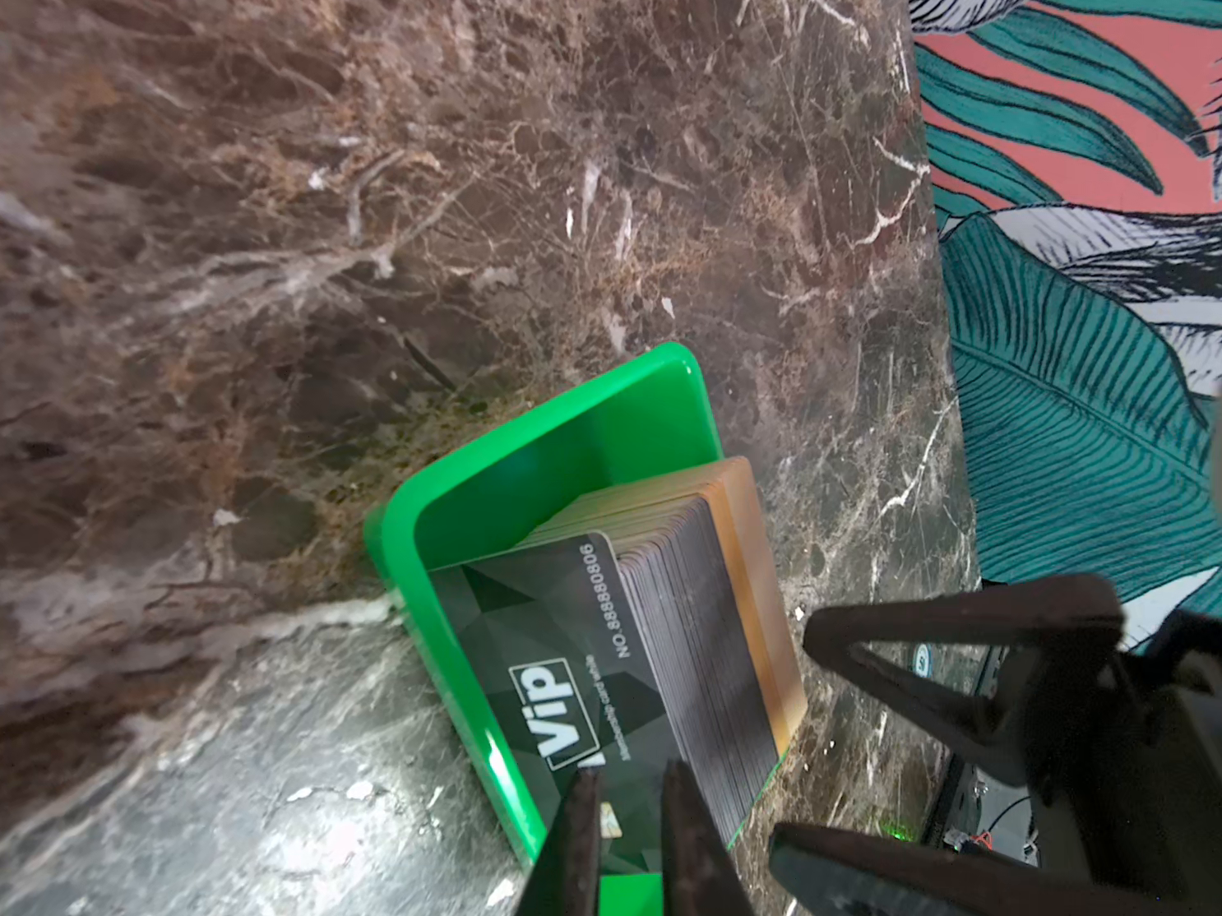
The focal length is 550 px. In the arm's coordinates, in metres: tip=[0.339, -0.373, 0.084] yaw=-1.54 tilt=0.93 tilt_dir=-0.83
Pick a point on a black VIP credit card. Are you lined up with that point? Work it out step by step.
Black VIP credit card: pixel (536, 604)
Spot straight below the gripper: (435, 708)
Gap right in the image ≈ 0.007 m
Gap up in the image ≈ 0.027 m
Image right, in the arm's axes = (cos(yaw), sin(yaw)) = (cos(-1.54), sin(-1.54)) = (0.031, -1.000)
Image up, in the arm's axes = (-sin(yaw), cos(yaw)) = (1.000, 0.031)
Move = gap right × image right + gap up × image up = 0.007 × (0.031, -1.000) + 0.027 × (1.000, 0.031) = (0.027, -0.006) m
New position = tip + move = (0.339, -0.373) + (0.027, -0.006) = (0.366, -0.379) m
Distance to move = √(0.027² + (-0.006)²) = 0.028 m
Lined up (within 0.02 m)? 0.028 ≥ 0.02, so no
